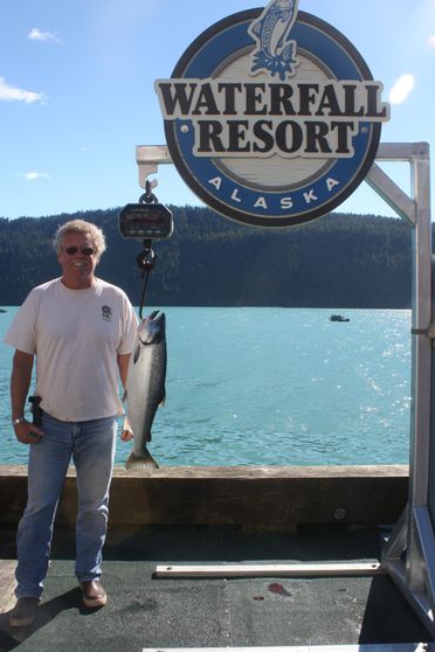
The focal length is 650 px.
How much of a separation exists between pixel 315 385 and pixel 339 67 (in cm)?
2965

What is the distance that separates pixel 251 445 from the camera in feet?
58.5

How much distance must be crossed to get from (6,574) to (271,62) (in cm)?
313

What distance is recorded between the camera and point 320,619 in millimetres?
3214

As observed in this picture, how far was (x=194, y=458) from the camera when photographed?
623 inches

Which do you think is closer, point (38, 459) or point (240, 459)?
point (38, 459)

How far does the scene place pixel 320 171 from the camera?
3463 millimetres

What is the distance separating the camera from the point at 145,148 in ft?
11.3

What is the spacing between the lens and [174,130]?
3.39 m

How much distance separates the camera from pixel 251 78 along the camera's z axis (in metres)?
3.41

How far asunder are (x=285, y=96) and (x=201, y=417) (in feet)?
61.5

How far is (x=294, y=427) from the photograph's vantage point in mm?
20814

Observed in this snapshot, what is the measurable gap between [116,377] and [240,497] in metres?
1.38

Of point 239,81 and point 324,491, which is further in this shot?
point 324,491

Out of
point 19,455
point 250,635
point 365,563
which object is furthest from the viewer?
point 19,455

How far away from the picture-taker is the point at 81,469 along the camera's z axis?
3.38 metres

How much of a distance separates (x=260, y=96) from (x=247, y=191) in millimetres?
493

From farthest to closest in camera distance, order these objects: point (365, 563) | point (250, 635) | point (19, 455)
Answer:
point (19, 455) > point (365, 563) > point (250, 635)

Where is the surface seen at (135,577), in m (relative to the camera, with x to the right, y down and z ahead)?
(-0.46, 1.42, 3.64)

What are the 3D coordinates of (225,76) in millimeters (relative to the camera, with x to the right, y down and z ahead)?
(40, -1306, 3403)

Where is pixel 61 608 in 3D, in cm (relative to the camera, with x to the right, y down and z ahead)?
(-79, 143, 327)

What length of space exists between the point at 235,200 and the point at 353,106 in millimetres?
790

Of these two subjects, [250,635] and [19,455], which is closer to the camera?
[250,635]
